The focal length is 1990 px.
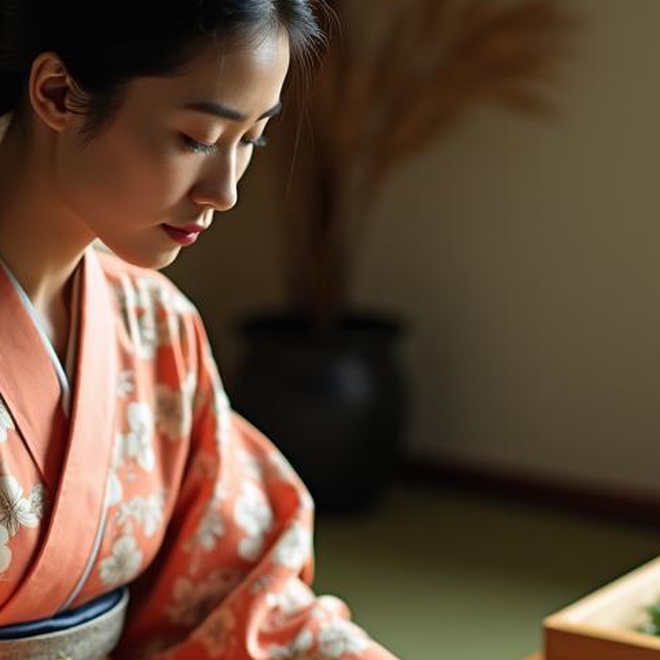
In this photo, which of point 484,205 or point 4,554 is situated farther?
point 484,205

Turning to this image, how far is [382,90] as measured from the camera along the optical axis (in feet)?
15.2

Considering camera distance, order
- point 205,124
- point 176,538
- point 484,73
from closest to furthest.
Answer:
point 205,124 < point 176,538 < point 484,73

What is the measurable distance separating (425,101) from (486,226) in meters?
0.38

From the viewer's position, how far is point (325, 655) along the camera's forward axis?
1901mm

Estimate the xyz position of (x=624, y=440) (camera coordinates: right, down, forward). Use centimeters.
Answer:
(68, 25, 458)

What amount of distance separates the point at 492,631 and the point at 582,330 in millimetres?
1050

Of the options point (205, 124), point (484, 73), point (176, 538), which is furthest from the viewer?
point (484, 73)

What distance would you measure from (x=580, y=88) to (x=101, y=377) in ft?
9.10

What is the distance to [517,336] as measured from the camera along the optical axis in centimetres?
472

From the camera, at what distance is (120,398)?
1.95m

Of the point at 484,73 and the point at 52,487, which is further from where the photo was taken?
the point at 484,73

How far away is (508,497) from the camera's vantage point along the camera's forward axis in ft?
15.6

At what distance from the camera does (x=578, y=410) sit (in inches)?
183

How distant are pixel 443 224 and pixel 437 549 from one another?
34.0 inches

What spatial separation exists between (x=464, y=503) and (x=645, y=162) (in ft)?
2.96

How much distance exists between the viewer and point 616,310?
455 centimetres

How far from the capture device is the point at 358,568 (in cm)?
417

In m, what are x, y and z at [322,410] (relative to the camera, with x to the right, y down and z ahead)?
(-0.02, 0.18, 4.47)

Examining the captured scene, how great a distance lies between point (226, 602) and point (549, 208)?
9.08 feet

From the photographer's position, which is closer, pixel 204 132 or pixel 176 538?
pixel 204 132

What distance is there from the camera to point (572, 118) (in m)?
4.53

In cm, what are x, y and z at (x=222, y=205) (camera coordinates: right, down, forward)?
(-9, -11, 174)
